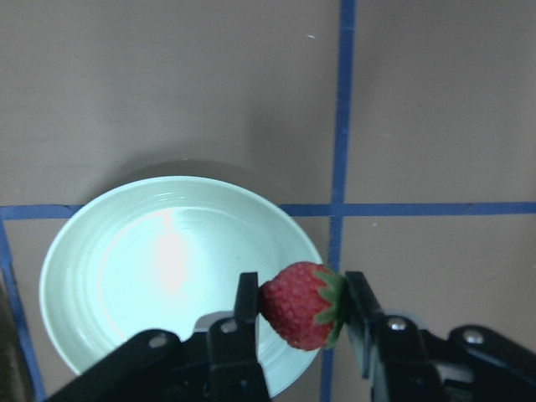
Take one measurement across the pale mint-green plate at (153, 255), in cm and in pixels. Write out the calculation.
Actual size ≈ 17.4 cm
Edge pixels: (45, 324), (262, 198)
Size in pixels = √((262 - 45)² + (324 - 198)²) = 251 px
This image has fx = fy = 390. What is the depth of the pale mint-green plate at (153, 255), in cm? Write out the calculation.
Distance from the camera = focal length · actual size / size in pixels = 390 · 17.4 / 251 = 27.0 cm
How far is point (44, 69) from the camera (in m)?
0.239
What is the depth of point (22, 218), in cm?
26.9
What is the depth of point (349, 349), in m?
0.327
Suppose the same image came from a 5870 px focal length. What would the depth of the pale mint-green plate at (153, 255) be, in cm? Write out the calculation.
Distance from the camera = focal length · actual size / size in pixels = 5870 · 17.4 / 251 = 406.9 cm
